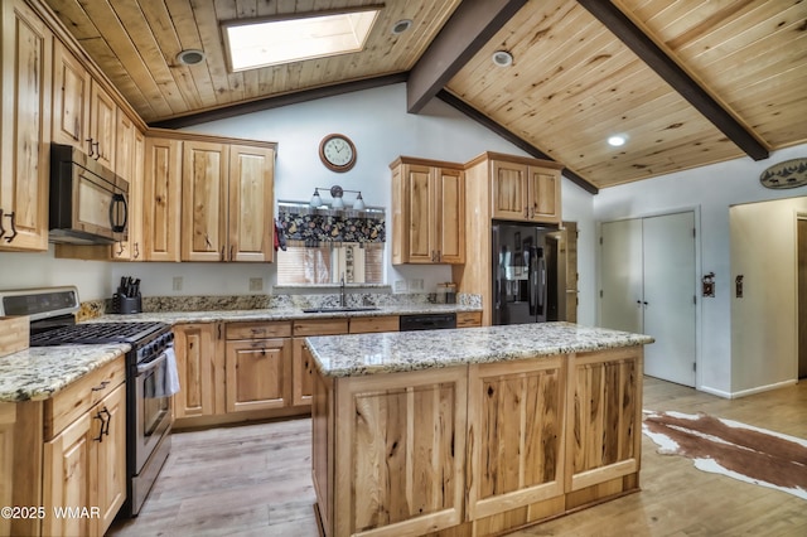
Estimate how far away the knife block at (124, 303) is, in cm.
305.1
